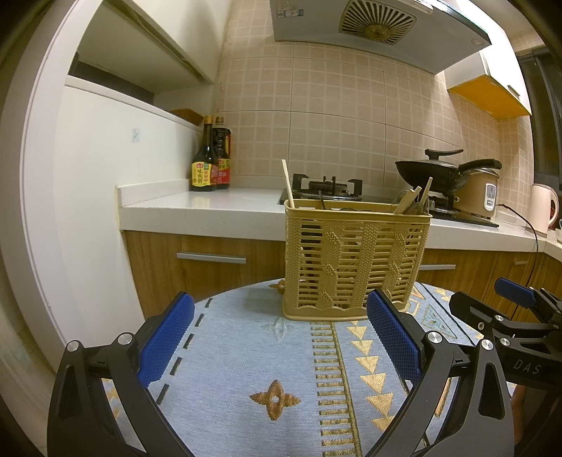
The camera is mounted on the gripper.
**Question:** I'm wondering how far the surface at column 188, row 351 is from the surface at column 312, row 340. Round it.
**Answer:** 14 cm

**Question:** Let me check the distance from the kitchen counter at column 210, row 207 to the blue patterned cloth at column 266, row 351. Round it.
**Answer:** 26 cm

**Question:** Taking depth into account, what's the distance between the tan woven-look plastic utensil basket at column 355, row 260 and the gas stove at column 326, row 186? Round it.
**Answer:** 45 cm

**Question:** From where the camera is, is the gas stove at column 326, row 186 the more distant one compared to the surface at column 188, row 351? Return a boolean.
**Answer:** True

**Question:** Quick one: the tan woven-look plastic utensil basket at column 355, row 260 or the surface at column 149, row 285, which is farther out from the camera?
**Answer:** The surface at column 149, row 285

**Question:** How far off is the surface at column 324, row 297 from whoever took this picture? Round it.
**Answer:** 26 cm

